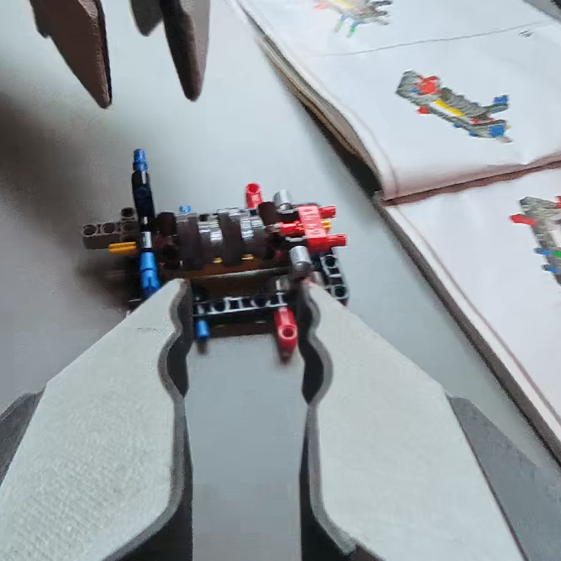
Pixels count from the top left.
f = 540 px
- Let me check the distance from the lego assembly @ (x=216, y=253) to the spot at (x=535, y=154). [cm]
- 17.9 centimetres
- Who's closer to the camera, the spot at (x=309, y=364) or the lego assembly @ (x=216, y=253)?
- the spot at (x=309, y=364)
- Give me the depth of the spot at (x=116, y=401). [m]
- 0.089 metres
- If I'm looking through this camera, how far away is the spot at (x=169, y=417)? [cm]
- 8.6 centimetres
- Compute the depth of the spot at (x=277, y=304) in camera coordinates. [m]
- 0.211 metres
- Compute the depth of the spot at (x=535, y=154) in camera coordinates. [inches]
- 11.4 inches
